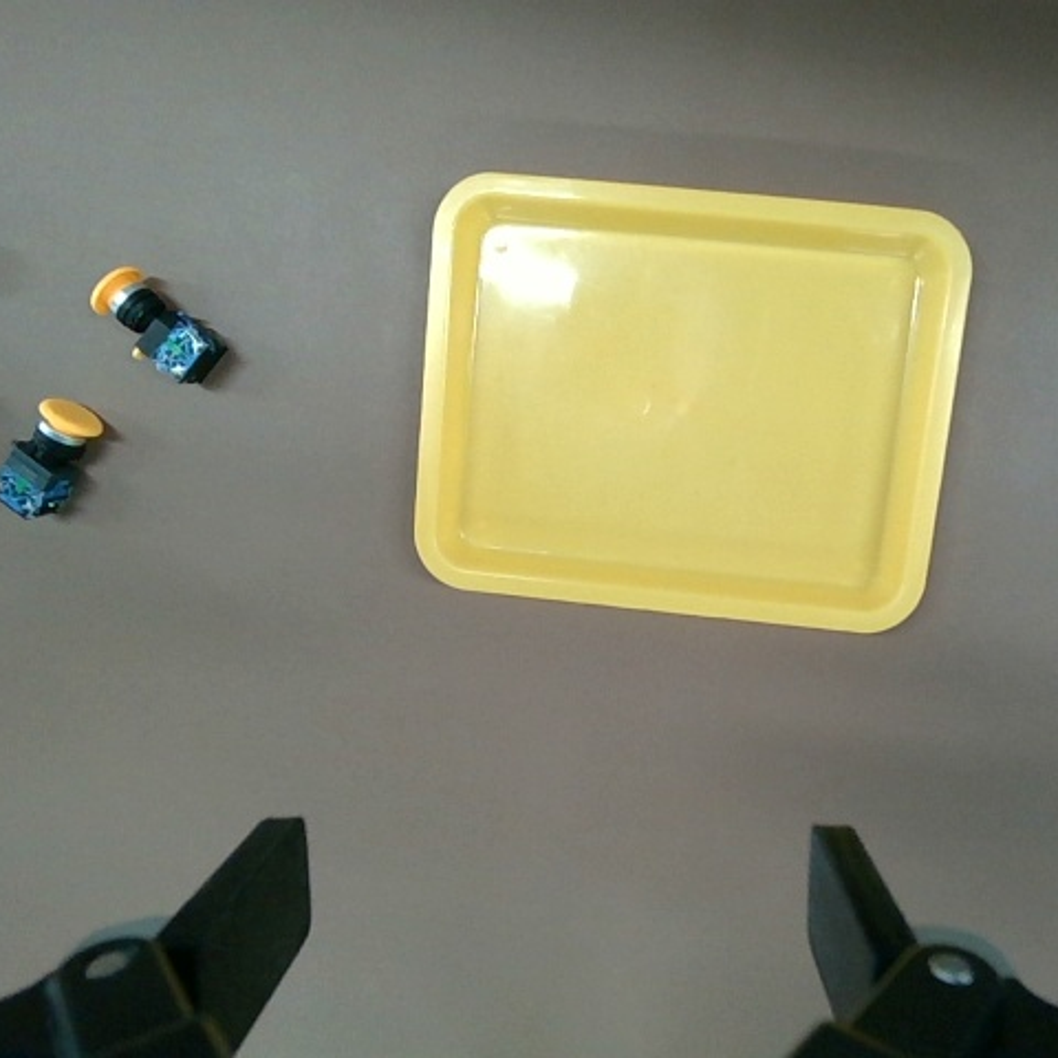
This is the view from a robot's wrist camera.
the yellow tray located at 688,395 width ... 13.1 inches
